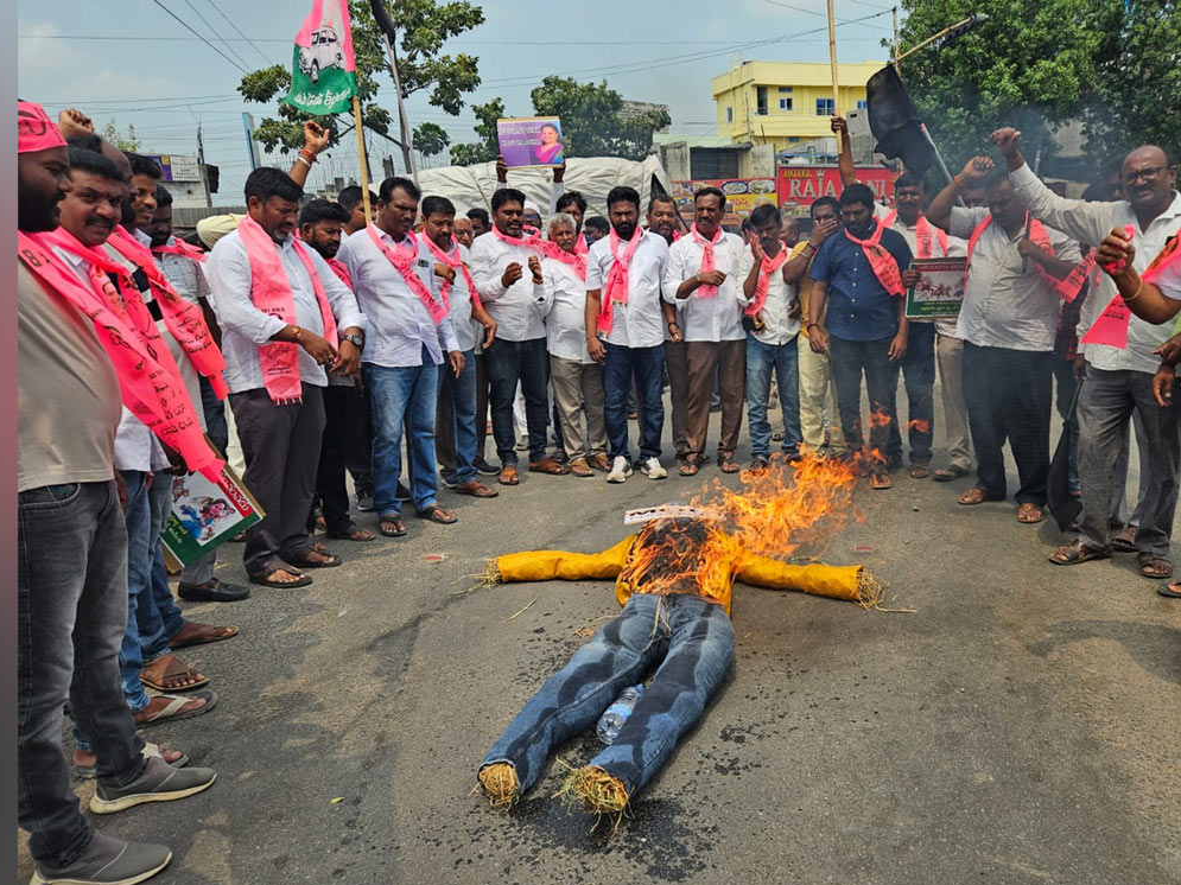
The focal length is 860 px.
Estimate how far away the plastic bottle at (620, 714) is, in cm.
347.3
